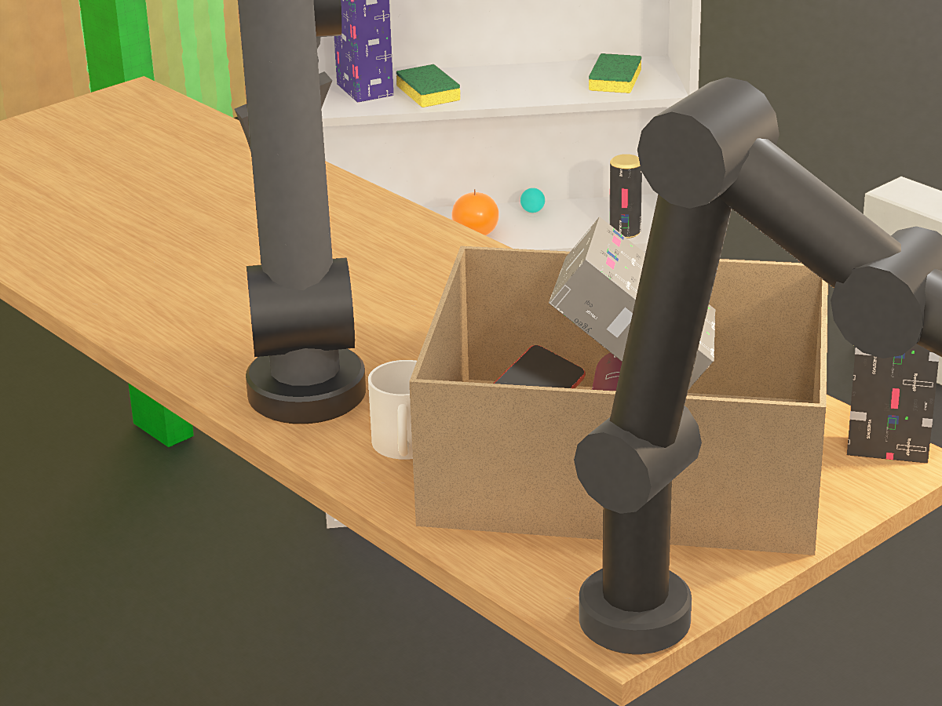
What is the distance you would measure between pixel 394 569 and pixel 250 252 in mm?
974

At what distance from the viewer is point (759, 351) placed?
7.107 feet

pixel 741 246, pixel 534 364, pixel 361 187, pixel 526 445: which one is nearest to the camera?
pixel 526 445

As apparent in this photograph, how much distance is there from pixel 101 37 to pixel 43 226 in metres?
0.829

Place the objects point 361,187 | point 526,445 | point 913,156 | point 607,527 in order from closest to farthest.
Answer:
point 607,527 < point 526,445 < point 361,187 < point 913,156

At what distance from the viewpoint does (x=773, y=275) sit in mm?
2118

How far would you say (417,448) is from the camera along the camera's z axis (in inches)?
76.69

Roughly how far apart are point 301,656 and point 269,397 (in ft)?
3.603

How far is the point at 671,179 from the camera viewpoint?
5.089ft

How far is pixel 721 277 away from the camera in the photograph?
2.129 m

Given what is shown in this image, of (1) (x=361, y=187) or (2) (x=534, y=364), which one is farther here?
(1) (x=361, y=187)

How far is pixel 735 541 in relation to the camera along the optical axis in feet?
6.368

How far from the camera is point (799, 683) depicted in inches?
121.17

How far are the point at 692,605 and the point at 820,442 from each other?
0.197 metres

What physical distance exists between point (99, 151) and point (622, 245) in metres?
1.088

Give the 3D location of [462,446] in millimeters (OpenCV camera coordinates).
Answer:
(-8, 93, 1938)

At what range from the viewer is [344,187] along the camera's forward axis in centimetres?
272.3

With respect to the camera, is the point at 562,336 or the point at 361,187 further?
the point at 361,187

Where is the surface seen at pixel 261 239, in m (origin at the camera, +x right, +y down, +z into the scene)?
(-0.226, -0.123, 2.125)

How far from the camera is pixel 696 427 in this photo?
1.754 m

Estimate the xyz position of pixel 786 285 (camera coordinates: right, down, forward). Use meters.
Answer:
(0.341, -0.073, 2.121)

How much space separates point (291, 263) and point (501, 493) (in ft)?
1.185
